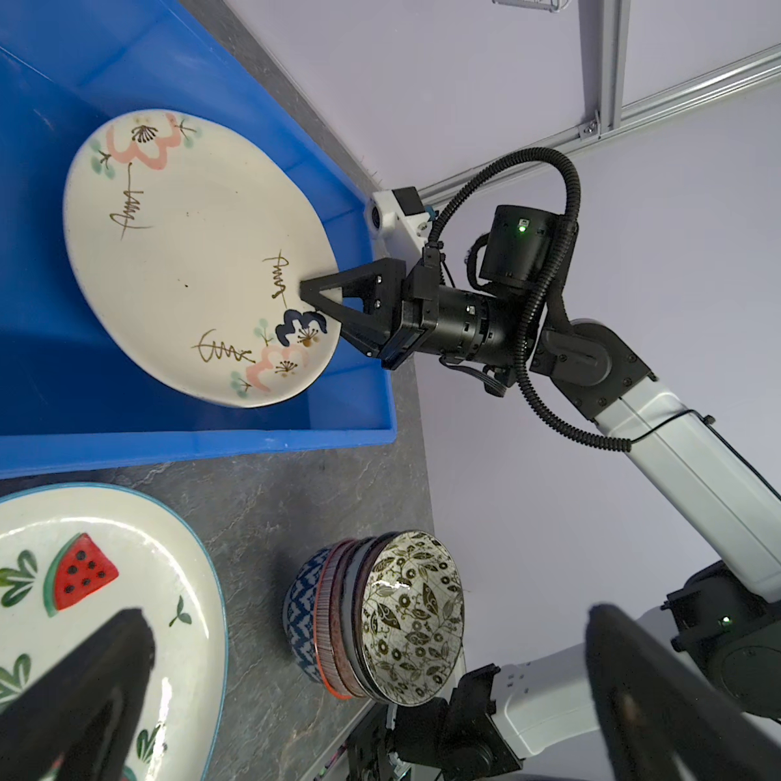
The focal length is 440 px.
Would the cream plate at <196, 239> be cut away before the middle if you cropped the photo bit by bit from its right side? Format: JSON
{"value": "no"}

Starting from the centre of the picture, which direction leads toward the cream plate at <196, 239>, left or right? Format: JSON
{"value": "left"}

